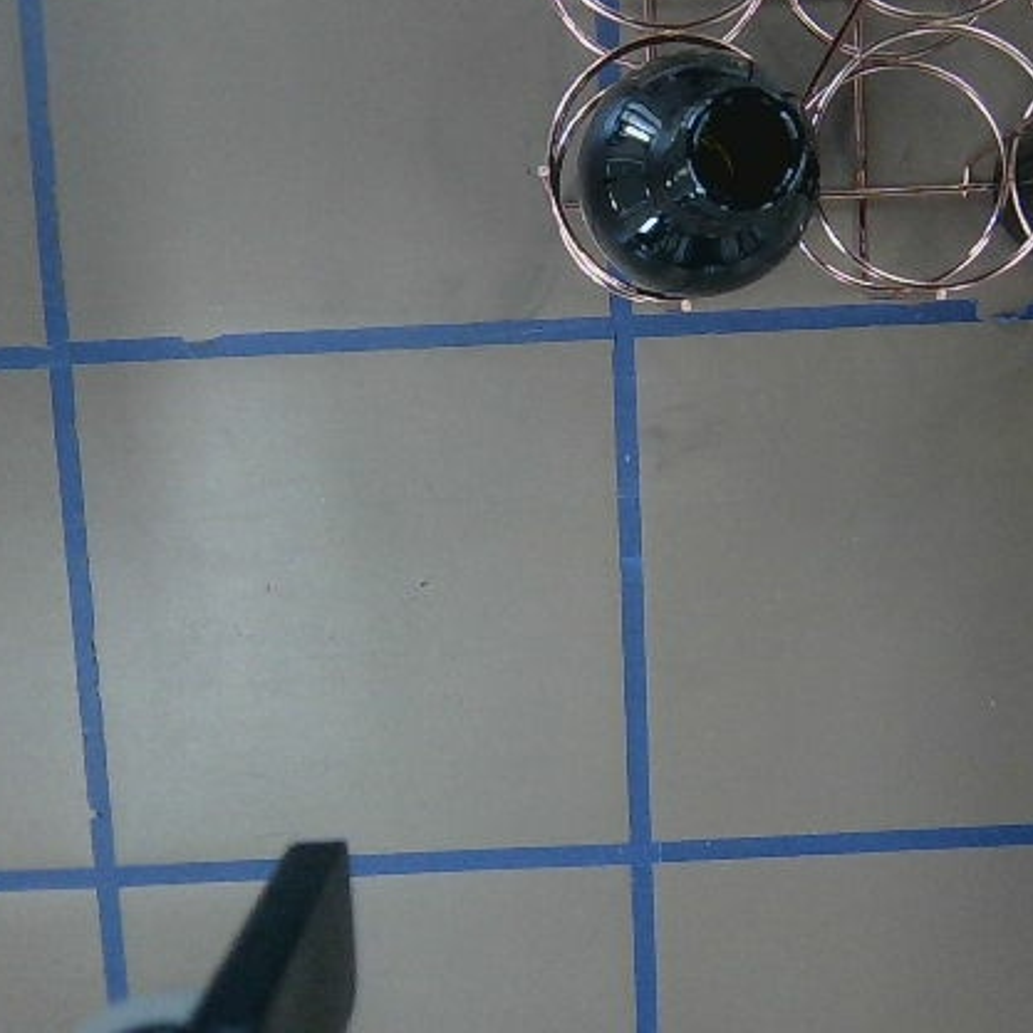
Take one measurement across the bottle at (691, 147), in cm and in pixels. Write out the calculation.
Physical size ≈ 6.7 cm
Edge pixels: (669, 58), (726, 289)
Size in pixels = √((726 − 669)² + (289 − 58)²) = 238 px
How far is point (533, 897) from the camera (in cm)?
52.5
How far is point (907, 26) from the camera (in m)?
0.484
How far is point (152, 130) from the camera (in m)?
0.485
